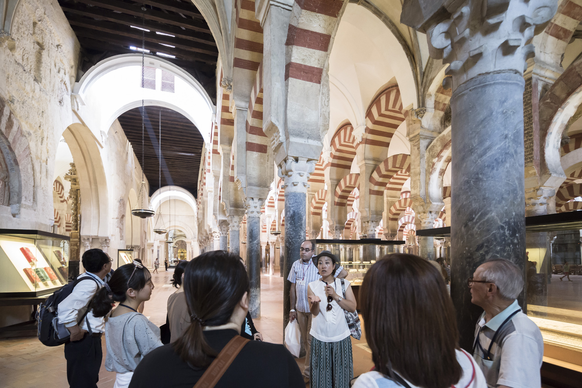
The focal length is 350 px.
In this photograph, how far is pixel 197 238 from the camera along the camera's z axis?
26.2m

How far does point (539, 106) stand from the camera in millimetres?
4895

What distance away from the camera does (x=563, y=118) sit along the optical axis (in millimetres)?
4746

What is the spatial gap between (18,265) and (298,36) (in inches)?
196

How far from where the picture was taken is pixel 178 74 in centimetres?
1152

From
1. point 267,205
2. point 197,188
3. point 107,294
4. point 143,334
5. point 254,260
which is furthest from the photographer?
point 197,188

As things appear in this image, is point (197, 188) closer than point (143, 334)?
No

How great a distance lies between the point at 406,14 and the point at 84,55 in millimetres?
10582

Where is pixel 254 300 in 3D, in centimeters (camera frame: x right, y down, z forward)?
(-65, 189, 619)

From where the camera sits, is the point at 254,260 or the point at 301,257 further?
the point at 254,260

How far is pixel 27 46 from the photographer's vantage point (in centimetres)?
649

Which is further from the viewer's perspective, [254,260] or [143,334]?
[254,260]

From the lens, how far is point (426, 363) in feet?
2.40

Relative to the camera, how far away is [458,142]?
193 cm

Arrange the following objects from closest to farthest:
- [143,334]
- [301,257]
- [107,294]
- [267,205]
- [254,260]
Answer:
[143,334] < [107,294] < [301,257] < [254,260] < [267,205]

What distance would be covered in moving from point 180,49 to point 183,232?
29.5 meters

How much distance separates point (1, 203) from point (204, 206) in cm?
1188

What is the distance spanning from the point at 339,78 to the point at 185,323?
28.9 feet

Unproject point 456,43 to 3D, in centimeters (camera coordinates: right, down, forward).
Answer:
(94, -85, 198)

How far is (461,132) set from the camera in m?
1.90

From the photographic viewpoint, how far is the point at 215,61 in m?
11.4

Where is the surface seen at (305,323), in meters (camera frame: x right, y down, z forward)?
(0.15, 1.33, 3.58)

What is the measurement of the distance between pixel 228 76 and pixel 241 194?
8.20 ft
